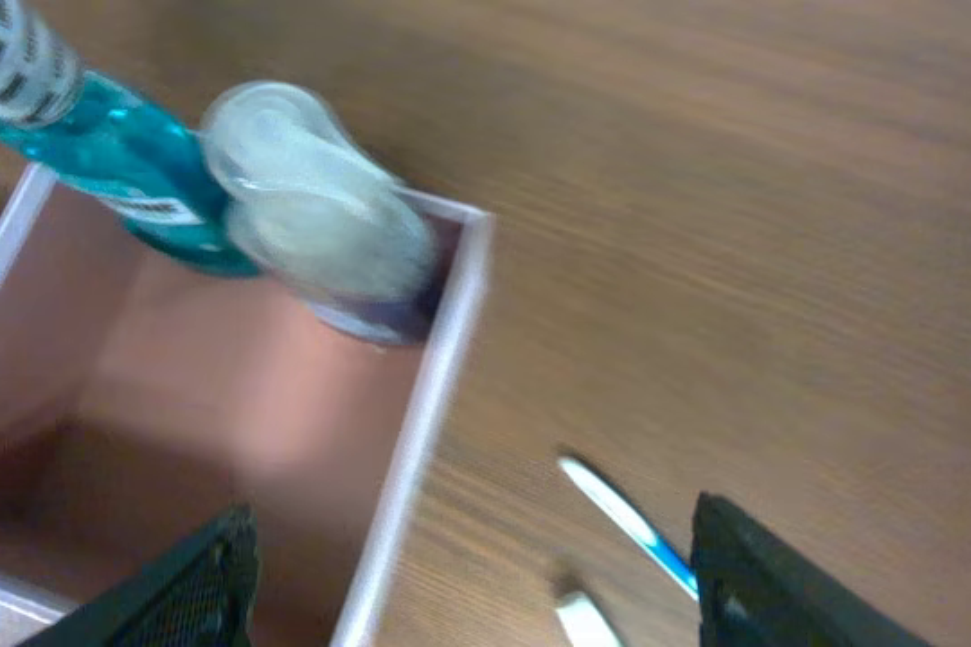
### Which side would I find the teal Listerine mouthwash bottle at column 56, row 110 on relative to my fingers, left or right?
Left

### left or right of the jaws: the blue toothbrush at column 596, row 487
Right

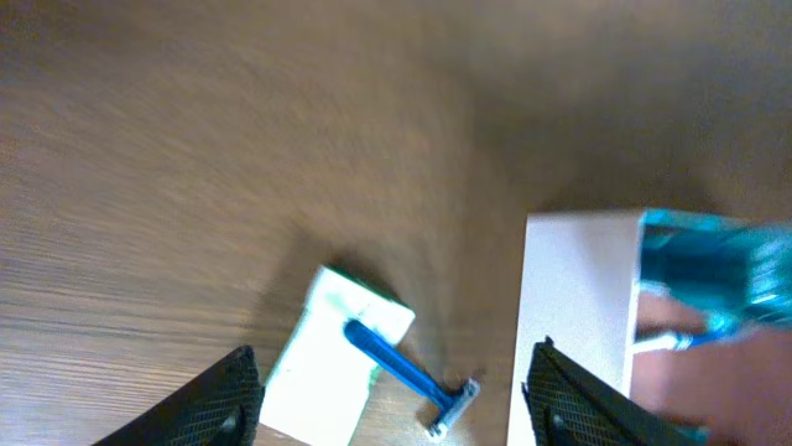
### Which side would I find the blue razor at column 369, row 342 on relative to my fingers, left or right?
Left

